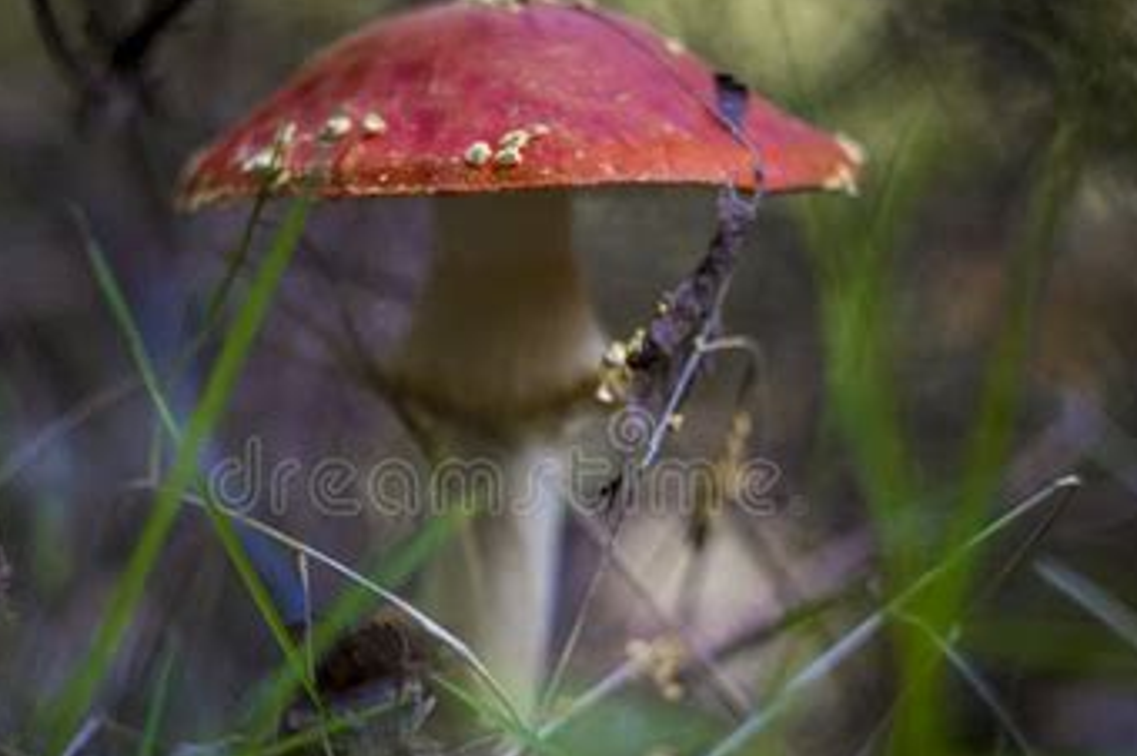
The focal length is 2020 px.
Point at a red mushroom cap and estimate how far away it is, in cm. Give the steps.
Pixel: (503, 112)
Edge pixels: (195, 158), (844, 138)
Span in the image = √((844 − 195)² + (158 − 138)²) = 649 px
Physical span ≈ 10.0 cm
Depth = focal length × physical span ÷ span in the image = 2020 × 10.0 ÷ 649 = 31.1 cm
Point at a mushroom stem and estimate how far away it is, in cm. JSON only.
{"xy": [499, 426], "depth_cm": 35.5}
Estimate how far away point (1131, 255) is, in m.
0.459
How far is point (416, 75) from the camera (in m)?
0.314
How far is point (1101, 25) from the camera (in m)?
0.387
